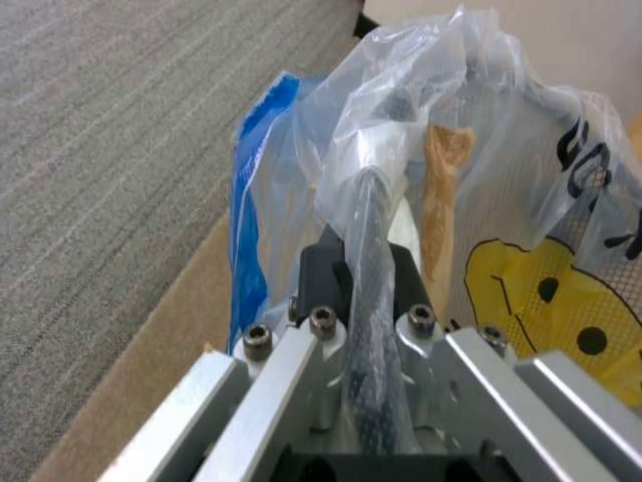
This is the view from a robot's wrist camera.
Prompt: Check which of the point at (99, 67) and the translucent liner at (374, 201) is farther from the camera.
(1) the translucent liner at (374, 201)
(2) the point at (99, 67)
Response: 2

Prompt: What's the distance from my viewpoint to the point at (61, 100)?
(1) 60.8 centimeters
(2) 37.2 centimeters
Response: 1

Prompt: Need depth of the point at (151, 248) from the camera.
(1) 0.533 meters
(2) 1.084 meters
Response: 1

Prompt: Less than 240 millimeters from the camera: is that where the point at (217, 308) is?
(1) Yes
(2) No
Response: 2

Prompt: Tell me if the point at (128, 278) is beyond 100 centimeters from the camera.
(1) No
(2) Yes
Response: 1

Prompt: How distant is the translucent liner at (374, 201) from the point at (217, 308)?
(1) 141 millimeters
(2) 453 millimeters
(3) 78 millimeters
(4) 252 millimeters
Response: 2

